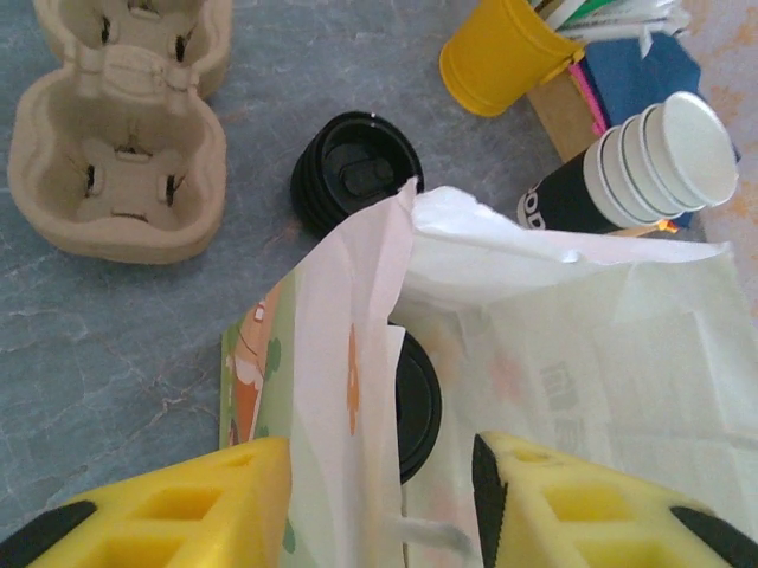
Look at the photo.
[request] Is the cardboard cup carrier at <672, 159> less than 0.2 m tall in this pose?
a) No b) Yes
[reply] b
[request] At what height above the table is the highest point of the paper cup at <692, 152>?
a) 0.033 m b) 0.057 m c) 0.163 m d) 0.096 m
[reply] c
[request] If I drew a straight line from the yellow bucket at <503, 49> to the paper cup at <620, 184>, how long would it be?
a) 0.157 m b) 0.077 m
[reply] a
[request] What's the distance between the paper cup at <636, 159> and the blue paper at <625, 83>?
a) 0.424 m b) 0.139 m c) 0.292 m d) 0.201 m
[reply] d
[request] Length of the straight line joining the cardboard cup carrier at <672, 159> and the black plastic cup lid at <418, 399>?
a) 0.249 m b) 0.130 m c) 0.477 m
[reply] a
